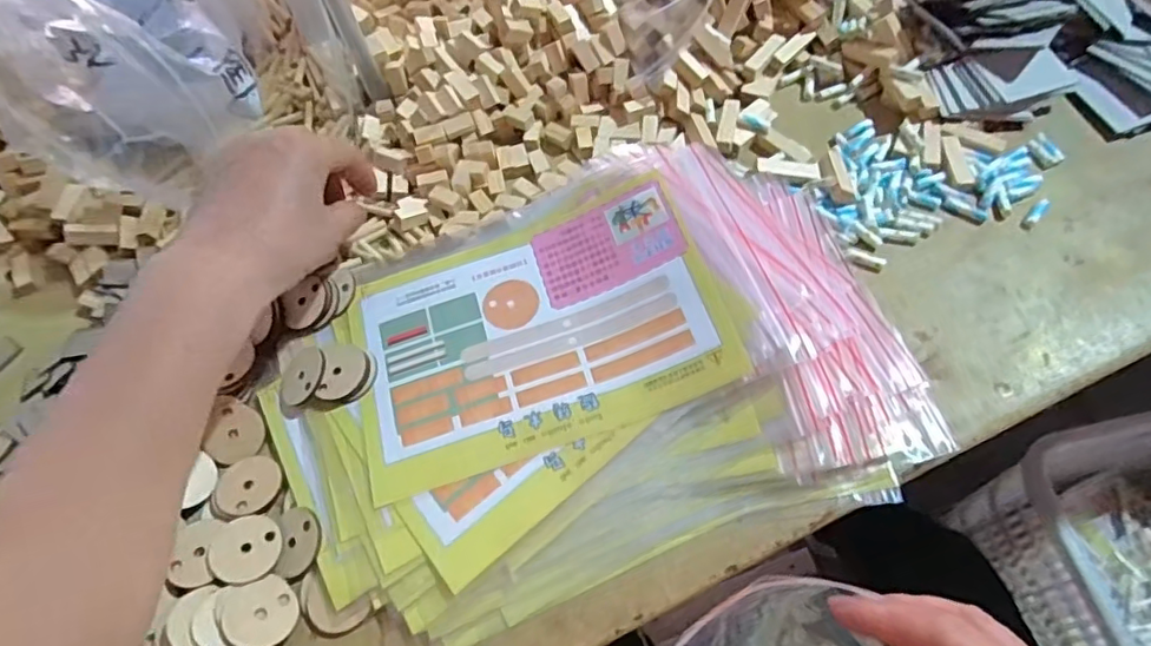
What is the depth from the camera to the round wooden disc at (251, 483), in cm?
36.5
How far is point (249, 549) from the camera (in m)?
0.345
